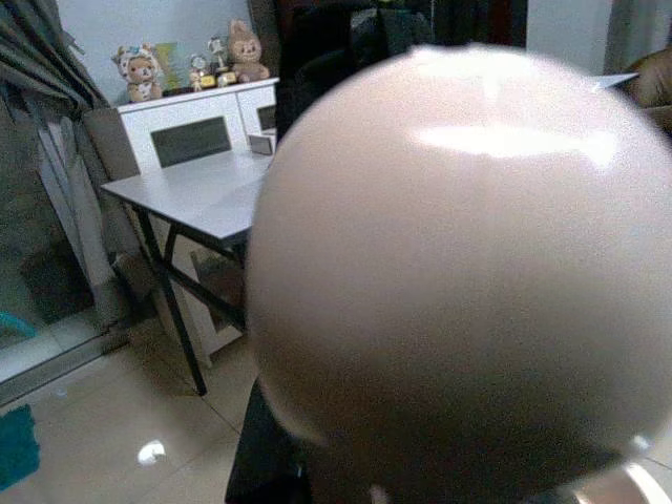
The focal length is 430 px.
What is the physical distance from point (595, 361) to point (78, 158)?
4.853 ft

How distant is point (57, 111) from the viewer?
1228mm

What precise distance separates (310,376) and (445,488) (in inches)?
1.03

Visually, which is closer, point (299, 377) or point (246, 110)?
point (299, 377)

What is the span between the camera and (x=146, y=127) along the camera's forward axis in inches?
42.56

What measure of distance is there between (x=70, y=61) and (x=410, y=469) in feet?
4.759

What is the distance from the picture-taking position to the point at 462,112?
57 mm

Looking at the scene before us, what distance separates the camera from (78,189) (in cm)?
126.7

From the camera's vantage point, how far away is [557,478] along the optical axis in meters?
0.063

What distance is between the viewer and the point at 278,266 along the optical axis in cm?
6.3

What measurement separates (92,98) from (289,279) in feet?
4.738

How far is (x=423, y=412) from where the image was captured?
5.7 cm

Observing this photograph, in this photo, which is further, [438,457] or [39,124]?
[39,124]

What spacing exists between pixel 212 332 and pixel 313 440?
4.221ft

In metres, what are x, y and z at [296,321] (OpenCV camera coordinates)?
(-0.006, 0.010, 0.063)

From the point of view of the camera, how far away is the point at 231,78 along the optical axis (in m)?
1.459

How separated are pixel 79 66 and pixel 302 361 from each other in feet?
4.732

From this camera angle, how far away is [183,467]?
3.341ft

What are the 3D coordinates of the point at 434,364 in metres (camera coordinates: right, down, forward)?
(0.012, 0.014, 0.054)

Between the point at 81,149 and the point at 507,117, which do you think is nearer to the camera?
the point at 507,117

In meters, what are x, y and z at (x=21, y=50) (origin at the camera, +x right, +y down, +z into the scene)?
(-0.821, -0.521, 1.112)
